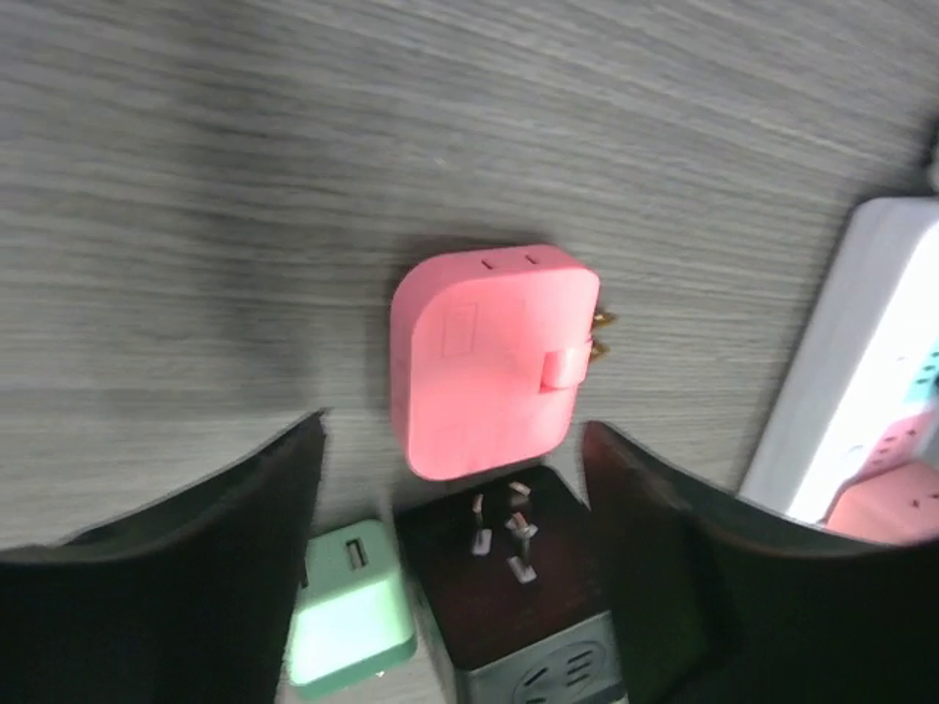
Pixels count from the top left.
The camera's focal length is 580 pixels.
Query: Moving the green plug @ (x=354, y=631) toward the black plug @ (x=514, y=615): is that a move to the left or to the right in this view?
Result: right
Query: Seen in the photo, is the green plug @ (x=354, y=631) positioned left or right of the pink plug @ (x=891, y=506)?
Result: left
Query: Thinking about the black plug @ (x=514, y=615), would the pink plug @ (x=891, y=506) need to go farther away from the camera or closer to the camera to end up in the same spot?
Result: closer
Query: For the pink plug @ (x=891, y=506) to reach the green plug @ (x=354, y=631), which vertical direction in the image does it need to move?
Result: down
